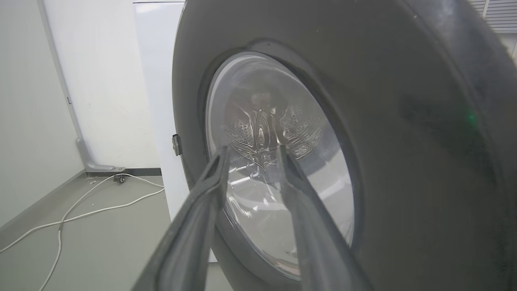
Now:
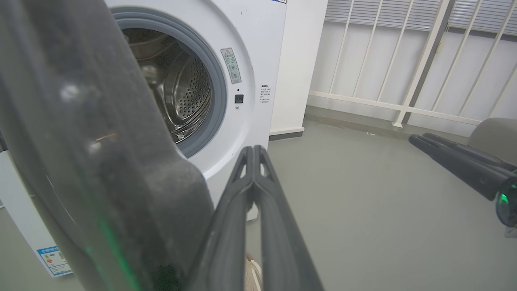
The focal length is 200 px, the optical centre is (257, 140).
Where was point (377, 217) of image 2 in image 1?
out of view
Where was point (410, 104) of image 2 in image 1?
out of view
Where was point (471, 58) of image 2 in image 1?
out of view
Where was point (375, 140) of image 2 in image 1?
out of view
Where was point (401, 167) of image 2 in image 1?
out of view
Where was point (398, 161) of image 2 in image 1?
out of view
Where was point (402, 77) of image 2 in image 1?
out of view
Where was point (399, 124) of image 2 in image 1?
out of view
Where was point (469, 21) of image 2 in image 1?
out of view
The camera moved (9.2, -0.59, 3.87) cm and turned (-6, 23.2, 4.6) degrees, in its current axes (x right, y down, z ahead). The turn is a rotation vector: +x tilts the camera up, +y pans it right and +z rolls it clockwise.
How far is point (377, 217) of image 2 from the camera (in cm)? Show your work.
Match in image 1: out of view, so can't triangulate
Depth by eye ≈ 84.6 cm
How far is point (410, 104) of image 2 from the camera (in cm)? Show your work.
Match in image 1: out of view, so can't triangulate
Depth by eye ≈ 173.2 cm
